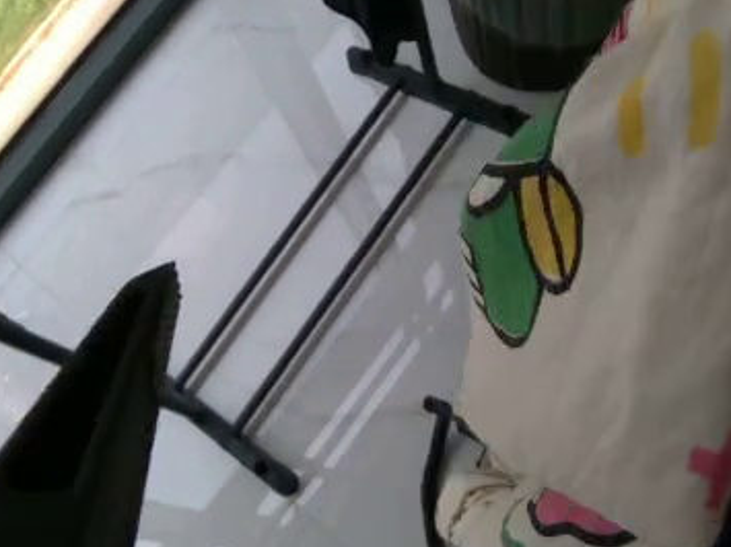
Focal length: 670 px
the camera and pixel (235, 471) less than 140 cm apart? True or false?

True.

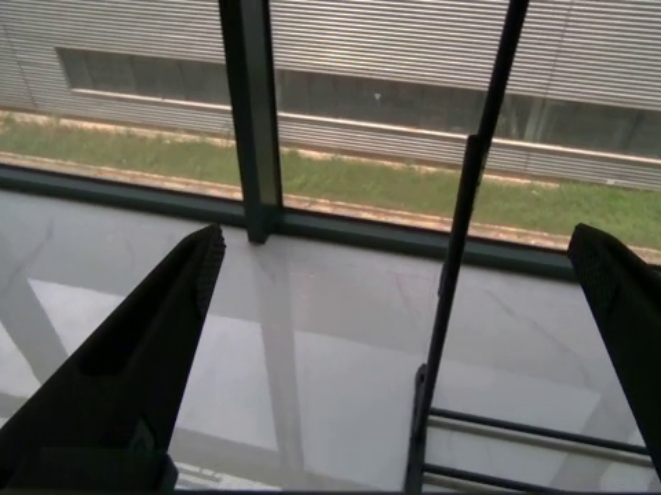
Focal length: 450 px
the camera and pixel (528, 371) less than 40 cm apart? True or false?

False.

